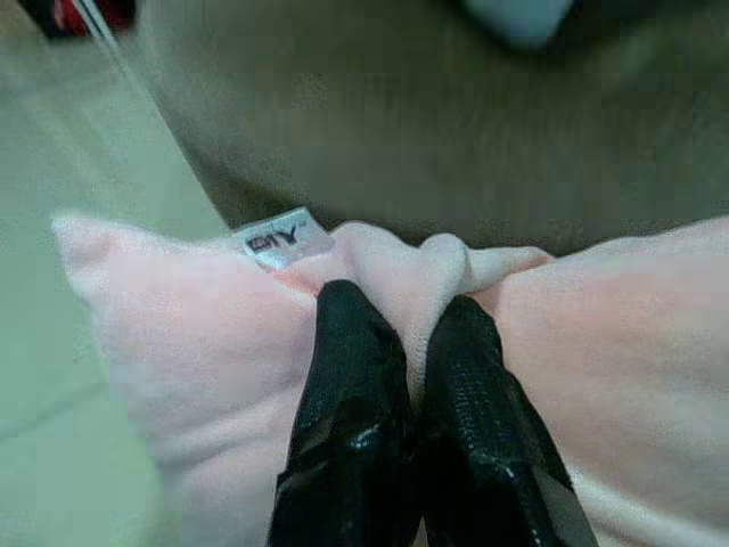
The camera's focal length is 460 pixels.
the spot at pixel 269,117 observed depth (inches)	9
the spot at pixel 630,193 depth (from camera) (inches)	6
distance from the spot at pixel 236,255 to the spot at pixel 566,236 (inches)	5
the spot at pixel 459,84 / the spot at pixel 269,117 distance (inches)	4
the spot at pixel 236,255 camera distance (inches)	5
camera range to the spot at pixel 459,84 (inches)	7
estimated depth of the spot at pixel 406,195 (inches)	8
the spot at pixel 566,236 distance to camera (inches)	7
